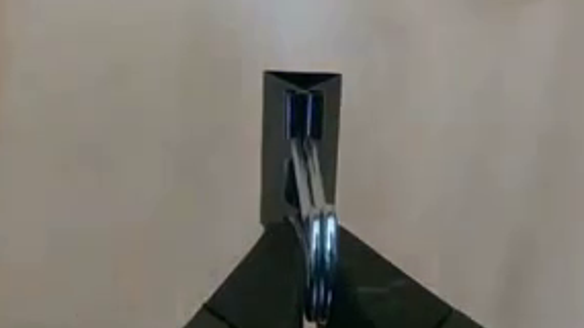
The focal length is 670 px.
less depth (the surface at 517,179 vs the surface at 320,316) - The surface at 320,316
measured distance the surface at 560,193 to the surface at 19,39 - 19.0 cm
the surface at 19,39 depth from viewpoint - 20.1 cm
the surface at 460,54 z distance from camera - 22.6 cm
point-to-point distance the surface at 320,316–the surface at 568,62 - 17.7 cm
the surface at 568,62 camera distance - 23.3 cm
